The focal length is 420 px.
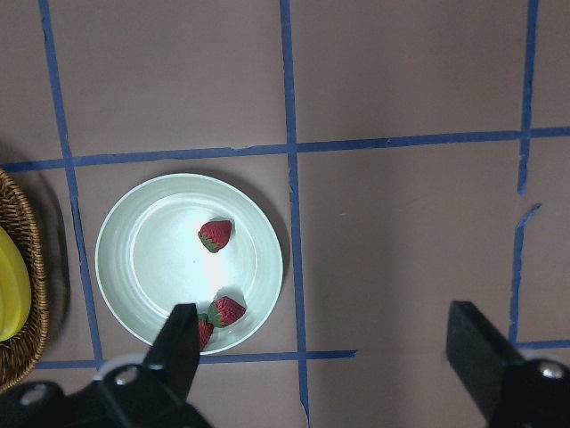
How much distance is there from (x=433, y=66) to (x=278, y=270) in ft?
0.859

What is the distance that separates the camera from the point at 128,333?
0.483m

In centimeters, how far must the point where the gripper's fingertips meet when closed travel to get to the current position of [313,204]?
29.1

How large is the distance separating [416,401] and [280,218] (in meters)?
0.274

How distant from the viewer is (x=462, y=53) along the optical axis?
41.1 centimetres

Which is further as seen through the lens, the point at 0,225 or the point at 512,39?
the point at 0,225

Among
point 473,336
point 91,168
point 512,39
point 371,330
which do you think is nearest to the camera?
point 473,336

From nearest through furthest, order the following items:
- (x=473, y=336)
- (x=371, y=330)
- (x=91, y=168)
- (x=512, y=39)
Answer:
(x=473, y=336) < (x=512, y=39) < (x=91, y=168) < (x=371, y=330)

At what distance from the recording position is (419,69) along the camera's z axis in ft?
1.362

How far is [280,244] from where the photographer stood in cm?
45.7

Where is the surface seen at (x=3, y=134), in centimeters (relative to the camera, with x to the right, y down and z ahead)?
(-30.6, -8.3, 43.9)

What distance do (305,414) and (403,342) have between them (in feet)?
0.481

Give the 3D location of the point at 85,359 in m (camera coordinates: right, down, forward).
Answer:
(-0.244, 0.174, 0.491)

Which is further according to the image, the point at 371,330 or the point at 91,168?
the point at 371,330

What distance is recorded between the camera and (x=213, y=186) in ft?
1.413

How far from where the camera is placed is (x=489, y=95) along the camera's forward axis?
16.50 inches

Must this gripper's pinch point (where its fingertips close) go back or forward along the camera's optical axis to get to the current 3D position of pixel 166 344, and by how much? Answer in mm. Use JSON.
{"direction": "back", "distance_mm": 44}

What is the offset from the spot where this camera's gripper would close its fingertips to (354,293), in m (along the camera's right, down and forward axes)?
(0.058, 0.053, 0.307)

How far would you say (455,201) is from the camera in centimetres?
44.2

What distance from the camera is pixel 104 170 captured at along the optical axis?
1.457 feet

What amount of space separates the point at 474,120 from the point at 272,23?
0.226m

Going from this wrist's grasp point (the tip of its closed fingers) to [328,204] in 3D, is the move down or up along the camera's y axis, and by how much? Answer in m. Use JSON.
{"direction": "up", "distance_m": 0.047}

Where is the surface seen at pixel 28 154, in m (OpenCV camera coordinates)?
(-0.281, -0.061, 0.442)

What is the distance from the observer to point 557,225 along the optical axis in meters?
0.445

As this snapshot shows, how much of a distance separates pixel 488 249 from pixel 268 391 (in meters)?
0.300

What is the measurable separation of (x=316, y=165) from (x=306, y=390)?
0.871ft
